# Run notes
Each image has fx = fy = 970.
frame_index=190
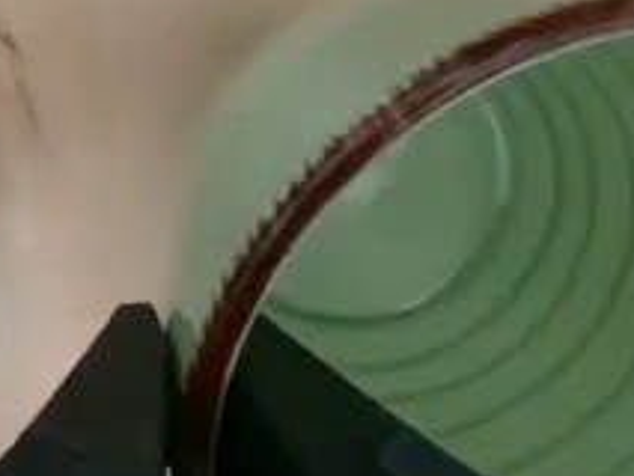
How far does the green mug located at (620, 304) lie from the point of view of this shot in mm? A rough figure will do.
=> 156
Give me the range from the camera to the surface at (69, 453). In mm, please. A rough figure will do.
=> 68
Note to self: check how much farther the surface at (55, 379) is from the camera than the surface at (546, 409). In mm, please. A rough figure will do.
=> 32
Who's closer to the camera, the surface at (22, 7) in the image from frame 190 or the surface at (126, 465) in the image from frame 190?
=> surface at (126, 465) in the image from frame 190
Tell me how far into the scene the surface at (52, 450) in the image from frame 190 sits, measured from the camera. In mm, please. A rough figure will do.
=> 68
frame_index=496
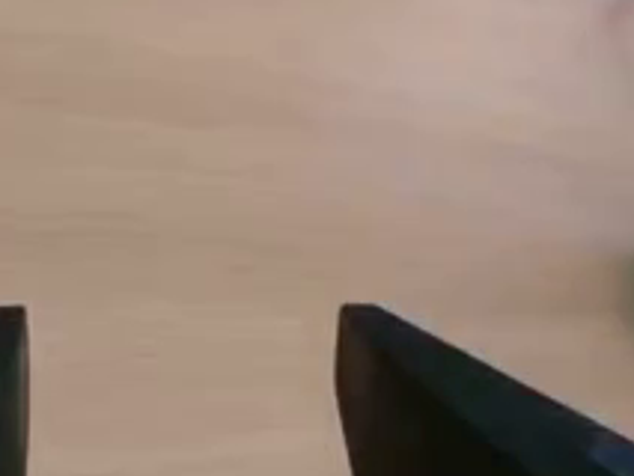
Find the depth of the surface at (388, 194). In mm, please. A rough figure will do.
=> 296
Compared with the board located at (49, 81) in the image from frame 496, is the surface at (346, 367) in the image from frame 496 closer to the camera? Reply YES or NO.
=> YES
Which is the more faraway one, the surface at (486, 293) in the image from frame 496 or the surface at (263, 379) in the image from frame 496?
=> surface at (486, 293) in the image from frame 496
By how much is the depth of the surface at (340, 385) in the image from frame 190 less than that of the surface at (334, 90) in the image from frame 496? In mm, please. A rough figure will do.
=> 219
